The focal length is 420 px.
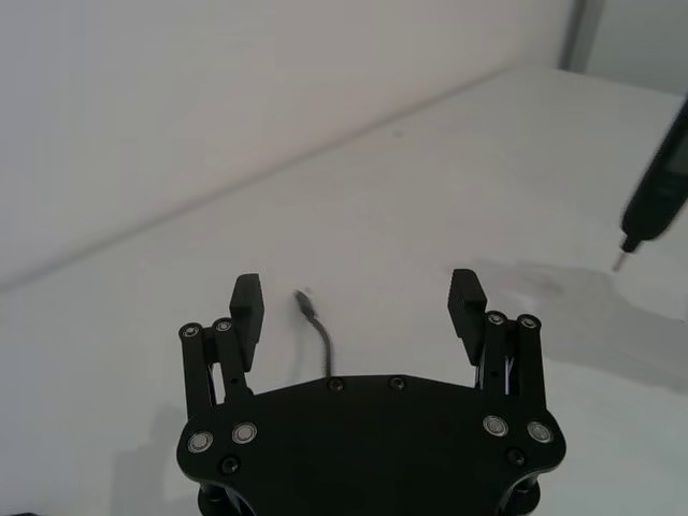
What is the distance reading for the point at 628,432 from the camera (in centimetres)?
30.5

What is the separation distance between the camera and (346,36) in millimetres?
589

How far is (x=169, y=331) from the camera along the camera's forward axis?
17.65 inches

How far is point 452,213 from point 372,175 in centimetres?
14.9

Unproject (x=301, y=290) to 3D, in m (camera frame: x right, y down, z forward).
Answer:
(-0.046, 0.034, 0.469)

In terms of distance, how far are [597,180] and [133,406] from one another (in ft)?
2.057

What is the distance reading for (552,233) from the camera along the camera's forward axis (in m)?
0.489

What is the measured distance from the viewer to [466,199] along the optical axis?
573mm

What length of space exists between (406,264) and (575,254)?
182 mm

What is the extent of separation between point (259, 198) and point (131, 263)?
7.33 inches

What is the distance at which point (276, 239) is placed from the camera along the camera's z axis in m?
0.536

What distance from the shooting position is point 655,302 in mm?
401

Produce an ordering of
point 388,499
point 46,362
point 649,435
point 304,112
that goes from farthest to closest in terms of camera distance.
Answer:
point 304,112
point 46,362
point 649,435
point 388,499

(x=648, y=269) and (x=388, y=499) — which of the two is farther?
(x=648, y=269)

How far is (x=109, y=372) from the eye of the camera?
1.357 feet

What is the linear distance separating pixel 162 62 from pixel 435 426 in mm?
477

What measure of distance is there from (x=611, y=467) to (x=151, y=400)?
37.6 cm

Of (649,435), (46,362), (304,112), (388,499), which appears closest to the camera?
(388,499)

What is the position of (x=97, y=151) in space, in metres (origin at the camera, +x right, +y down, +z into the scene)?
(-0.263, -0.117, 0.450)

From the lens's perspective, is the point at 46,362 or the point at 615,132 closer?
the point at 46,362

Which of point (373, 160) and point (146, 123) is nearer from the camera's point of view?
point (146, 123)

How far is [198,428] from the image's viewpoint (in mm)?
111

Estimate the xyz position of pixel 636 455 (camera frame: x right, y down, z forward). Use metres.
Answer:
(0.206, 0.137, 0.293)
